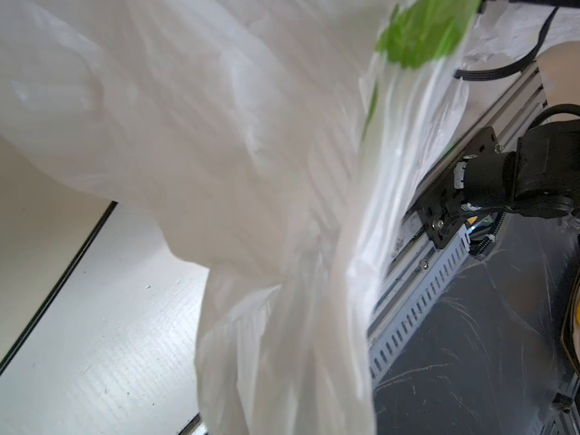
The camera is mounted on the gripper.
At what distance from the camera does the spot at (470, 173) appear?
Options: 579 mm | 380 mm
380 mm
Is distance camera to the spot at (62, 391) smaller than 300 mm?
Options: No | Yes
Yes
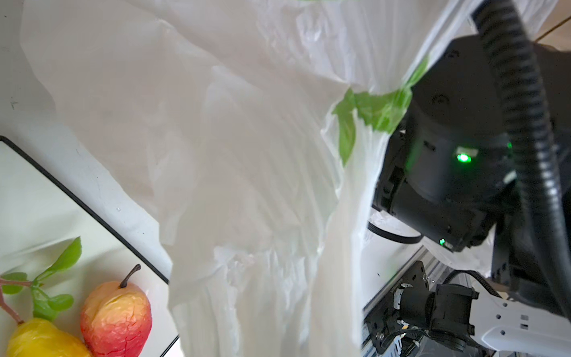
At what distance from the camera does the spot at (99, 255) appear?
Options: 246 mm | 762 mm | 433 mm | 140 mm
246 mm
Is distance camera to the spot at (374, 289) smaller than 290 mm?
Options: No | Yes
No
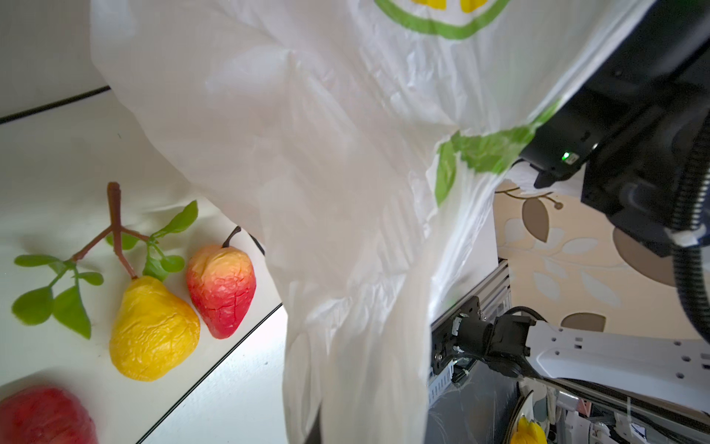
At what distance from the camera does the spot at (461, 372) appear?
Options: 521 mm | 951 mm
521 mm
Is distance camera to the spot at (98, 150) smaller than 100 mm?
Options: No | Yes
No
